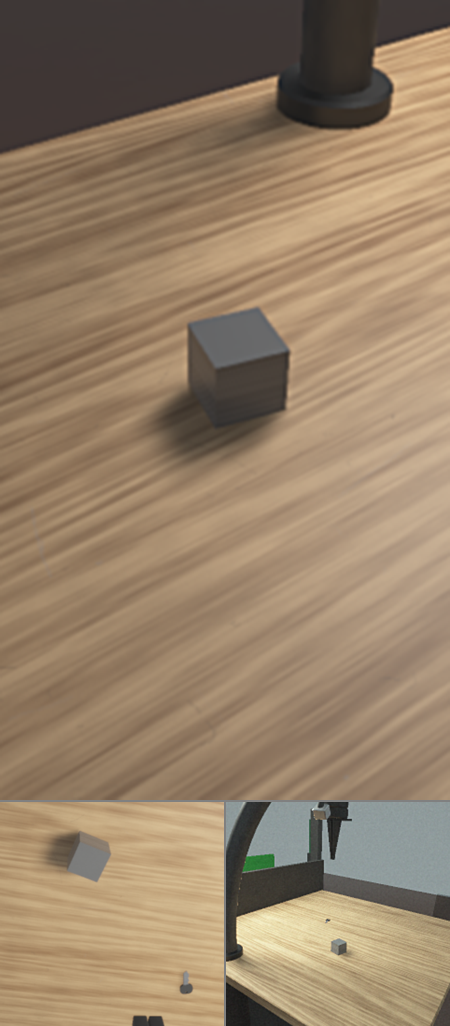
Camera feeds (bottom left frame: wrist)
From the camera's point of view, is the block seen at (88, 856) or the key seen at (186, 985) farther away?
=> Probably the key.
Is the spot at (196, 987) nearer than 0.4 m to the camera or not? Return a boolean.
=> False
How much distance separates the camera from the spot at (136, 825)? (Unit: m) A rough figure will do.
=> It's about 0.44 m away.
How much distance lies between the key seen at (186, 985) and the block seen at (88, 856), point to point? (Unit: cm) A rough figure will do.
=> Straight line: 28 cm.
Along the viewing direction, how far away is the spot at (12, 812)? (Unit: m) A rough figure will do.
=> Looks like 0.42 m.
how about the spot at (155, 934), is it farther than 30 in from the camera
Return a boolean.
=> False
